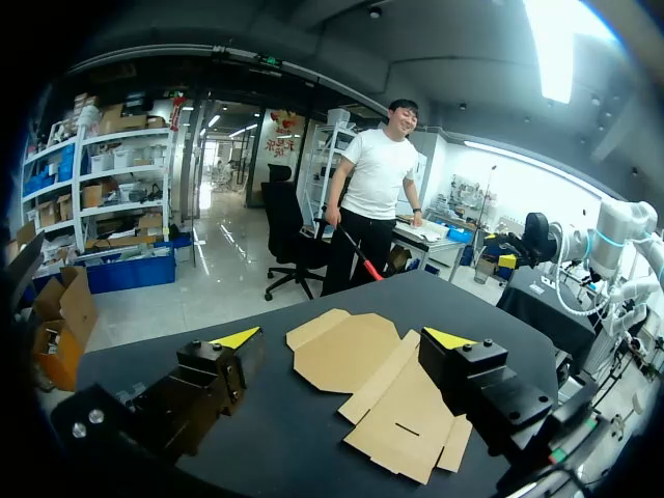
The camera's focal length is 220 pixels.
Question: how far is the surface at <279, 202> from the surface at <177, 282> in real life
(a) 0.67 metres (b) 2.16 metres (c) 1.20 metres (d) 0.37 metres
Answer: c

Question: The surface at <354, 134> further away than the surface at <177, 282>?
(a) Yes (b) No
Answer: a

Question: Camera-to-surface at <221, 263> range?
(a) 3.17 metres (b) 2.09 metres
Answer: b

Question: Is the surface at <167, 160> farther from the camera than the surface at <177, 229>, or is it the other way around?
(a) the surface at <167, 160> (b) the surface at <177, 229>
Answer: b

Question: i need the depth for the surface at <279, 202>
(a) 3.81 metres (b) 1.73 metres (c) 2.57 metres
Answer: b

